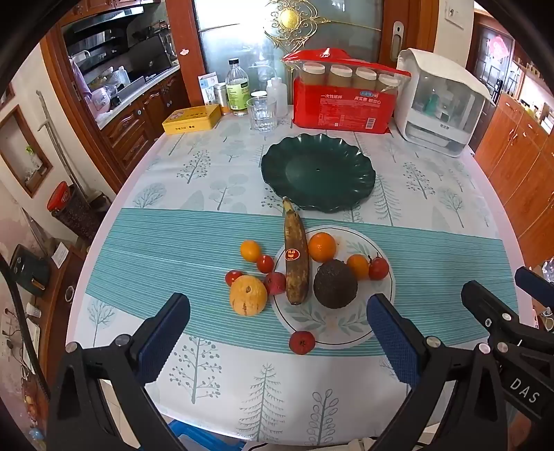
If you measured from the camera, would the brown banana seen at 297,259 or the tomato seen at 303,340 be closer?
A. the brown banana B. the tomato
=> B
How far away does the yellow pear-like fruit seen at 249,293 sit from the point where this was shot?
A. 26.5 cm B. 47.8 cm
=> A
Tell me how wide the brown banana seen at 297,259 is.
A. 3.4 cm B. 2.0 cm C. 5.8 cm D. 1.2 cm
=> A
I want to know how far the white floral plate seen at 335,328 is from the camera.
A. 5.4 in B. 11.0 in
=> B
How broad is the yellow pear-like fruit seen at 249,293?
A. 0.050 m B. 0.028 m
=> A
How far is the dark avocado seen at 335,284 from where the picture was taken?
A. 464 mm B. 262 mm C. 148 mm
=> B
